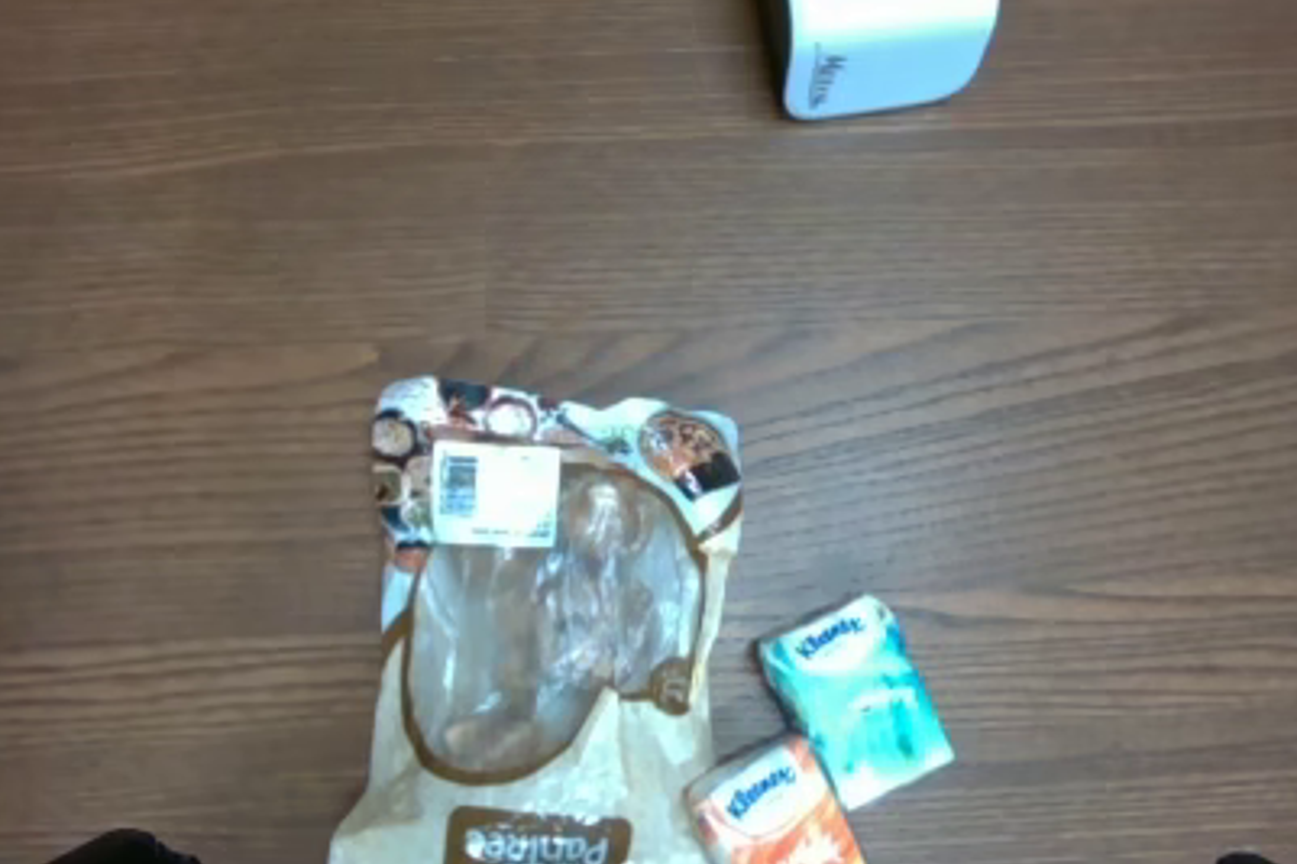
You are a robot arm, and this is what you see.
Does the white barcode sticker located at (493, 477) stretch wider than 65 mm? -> No.
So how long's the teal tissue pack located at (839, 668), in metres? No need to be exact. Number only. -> 0.07
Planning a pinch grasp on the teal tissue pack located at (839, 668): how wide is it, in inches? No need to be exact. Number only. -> 2
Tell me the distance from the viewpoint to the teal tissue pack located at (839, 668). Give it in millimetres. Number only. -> 412
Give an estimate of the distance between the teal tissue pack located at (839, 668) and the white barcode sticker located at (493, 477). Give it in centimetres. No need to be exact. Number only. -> 15
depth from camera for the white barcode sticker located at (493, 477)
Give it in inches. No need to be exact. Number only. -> 16
